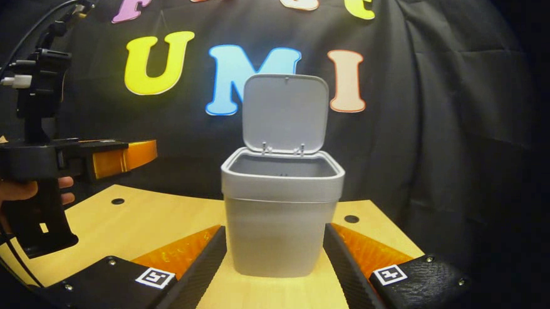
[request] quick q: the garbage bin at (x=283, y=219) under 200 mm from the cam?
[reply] No
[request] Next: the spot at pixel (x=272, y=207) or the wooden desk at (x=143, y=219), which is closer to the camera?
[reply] spot at pixel (x=272, y=207)
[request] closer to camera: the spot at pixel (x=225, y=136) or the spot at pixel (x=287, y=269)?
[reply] spot at pixel (x=287, y=269)
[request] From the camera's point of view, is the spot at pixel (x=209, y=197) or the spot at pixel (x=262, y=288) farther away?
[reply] spot at pixel (x=209, y=197)
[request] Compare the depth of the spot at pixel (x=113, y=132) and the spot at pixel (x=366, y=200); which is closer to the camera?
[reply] spot at pixel (x=113, y=132)
